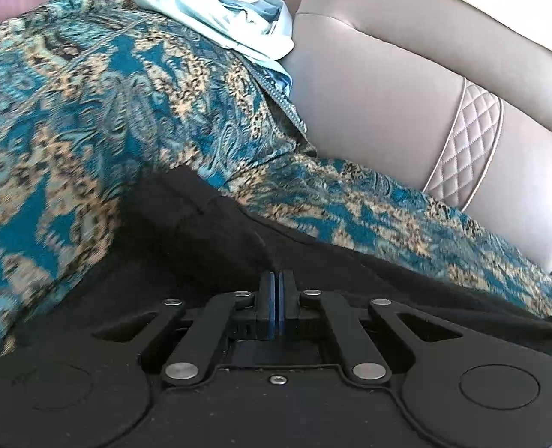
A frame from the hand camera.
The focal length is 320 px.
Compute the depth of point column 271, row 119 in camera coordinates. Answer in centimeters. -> The camera is 49.4 cm from point column 271, row 119.
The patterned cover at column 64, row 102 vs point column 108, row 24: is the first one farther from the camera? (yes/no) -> No.
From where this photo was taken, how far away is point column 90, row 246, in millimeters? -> I'd say 217 mm.
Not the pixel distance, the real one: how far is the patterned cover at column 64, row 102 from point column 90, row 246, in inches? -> I'd say 4.7 in.
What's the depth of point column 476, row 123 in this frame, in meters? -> 0.445 m.
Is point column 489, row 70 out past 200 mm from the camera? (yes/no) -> Yes.
